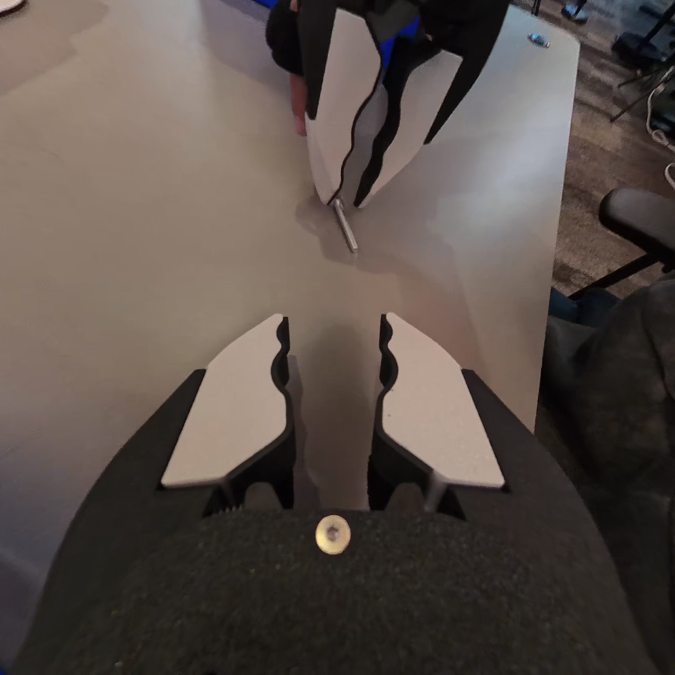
Operator: In this picture, how far from the camera is the dark chair located at (635, 222)?
Robot: 32.3 centimeters.
Operator: Is the spot at (11, 611) less than 30 centimeters from the camera?
Robot: Yes.
Operator: Between the spot at (295, 308) and the spot at (155, 55), which is at greater depth?
Robot: The spot at (155, 55).
Operator: Find the distance between the spot at (87, 66) and the camera.
Robot: 22.1 centimeters.
